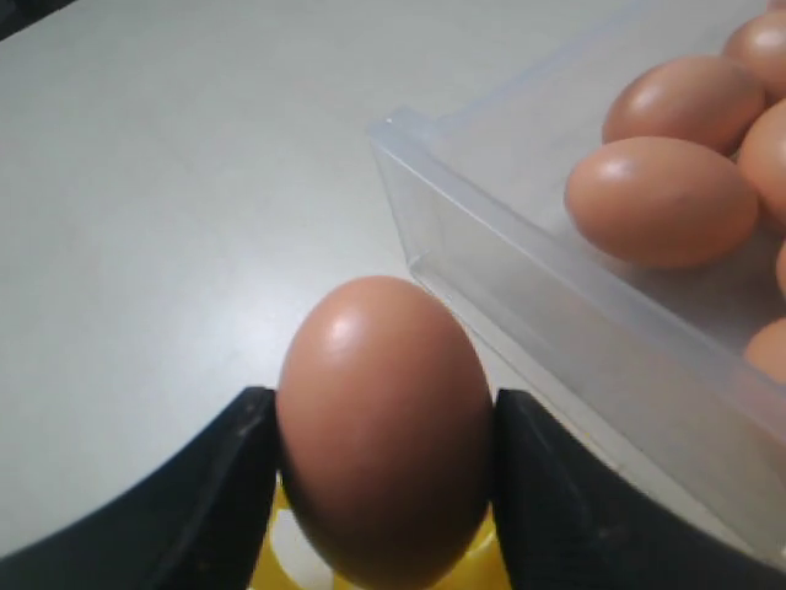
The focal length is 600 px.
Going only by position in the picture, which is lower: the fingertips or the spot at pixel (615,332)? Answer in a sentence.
The fingertips are lower in the picture.
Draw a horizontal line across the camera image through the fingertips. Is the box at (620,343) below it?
No.
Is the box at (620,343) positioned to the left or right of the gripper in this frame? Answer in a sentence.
For the box at (620,343), it's right.
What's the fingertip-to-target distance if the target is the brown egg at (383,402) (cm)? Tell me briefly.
roughly 2.5 centimeters
